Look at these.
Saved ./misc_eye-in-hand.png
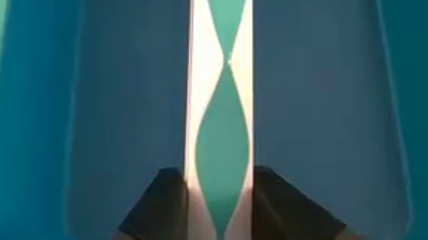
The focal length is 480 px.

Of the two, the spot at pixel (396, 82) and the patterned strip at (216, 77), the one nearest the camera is the patterned strip at (216, 77).
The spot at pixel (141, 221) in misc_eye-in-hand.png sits 8 cm from the camera.
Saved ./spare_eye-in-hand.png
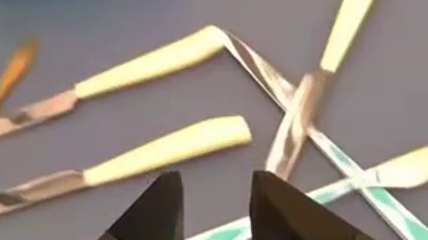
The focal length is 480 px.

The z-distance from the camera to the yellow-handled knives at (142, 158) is 31 cm.
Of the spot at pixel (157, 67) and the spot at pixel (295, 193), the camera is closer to the spot at pixel (295, 193).
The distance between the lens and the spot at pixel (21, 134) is 33 cm.
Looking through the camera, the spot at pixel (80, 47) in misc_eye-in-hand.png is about 27 cm away.
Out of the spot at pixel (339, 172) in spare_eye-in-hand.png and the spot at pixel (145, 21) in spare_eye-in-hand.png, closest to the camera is the spot at pixel (339, 172) in spare_eye-in-hand.png.
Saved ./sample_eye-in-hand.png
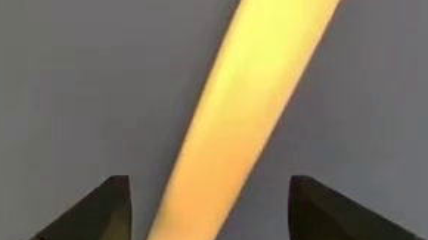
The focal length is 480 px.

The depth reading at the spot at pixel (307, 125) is 12 cm.
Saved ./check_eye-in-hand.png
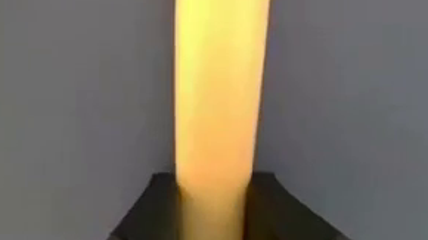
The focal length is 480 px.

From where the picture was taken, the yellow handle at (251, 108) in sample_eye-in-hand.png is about 11 cm away.
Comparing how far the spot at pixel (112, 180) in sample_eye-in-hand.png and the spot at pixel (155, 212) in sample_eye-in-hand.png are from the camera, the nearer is the spot at pixel (112, 180) in sample_eye-in-hand.png.
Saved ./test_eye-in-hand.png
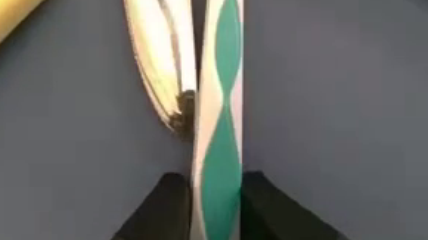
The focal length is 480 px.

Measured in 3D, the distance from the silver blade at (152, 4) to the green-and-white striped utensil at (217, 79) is 2 cm.
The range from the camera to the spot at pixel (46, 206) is 10 cm.
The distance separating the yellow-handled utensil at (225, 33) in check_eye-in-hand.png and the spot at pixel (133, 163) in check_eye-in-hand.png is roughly 4 cm.
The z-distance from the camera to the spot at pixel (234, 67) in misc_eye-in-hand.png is 9 cm.
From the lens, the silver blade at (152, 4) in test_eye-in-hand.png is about 9 cm away.
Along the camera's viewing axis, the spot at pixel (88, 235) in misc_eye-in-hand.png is 23 cm out.
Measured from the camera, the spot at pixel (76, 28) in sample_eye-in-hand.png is 11 cm away.
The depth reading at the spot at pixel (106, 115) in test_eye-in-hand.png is 10 cm.
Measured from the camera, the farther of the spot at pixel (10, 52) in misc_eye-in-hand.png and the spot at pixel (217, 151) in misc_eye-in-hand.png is the spot at pixel (10, 52) in misc_eye-in-hand.png.
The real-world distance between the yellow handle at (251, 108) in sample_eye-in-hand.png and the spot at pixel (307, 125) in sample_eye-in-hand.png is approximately 2 cm.
